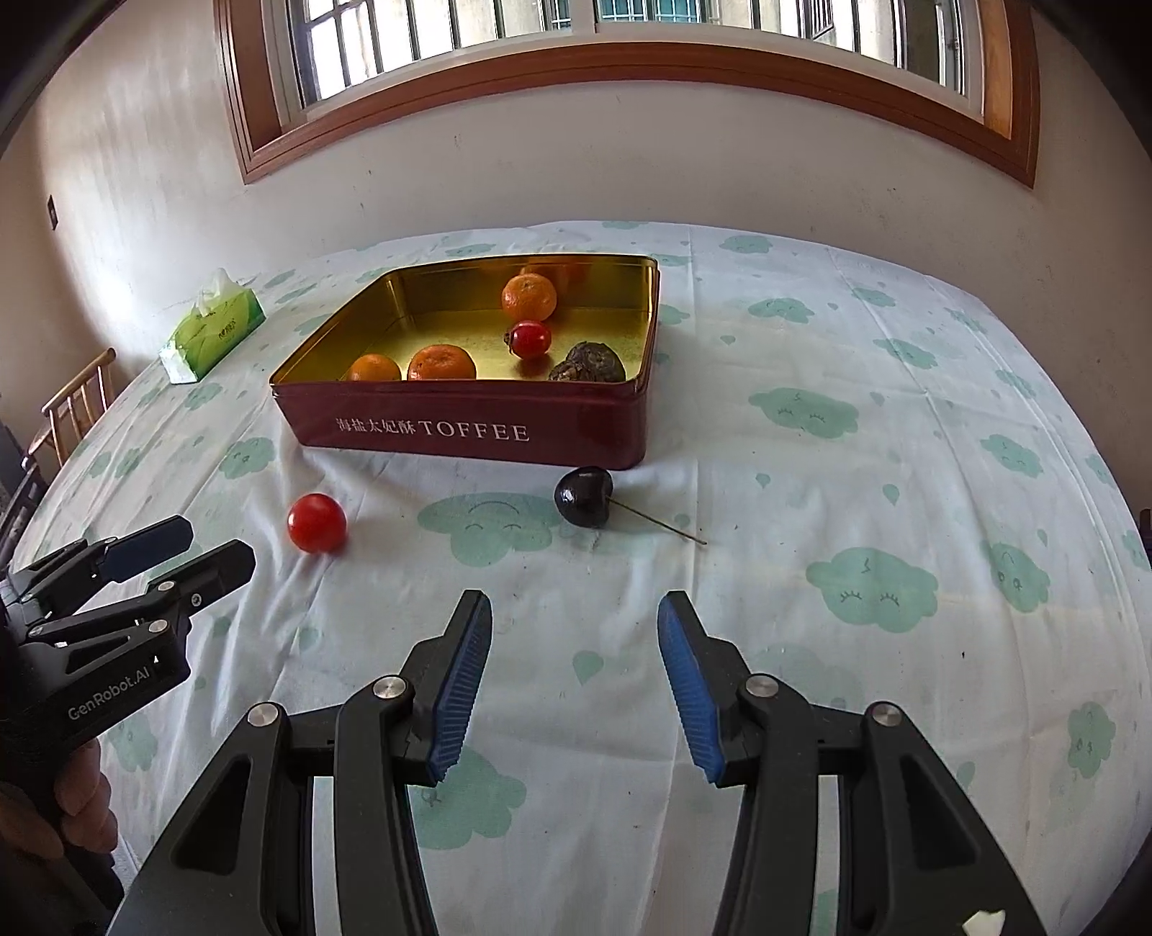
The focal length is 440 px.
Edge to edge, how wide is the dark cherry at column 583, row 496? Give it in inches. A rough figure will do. 1 in
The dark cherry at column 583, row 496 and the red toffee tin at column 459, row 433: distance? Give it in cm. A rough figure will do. 8 cm
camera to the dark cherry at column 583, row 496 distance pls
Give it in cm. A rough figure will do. 19 cm
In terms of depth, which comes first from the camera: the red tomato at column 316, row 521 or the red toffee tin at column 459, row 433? the red tomato
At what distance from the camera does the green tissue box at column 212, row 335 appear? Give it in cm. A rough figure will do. 37 cm
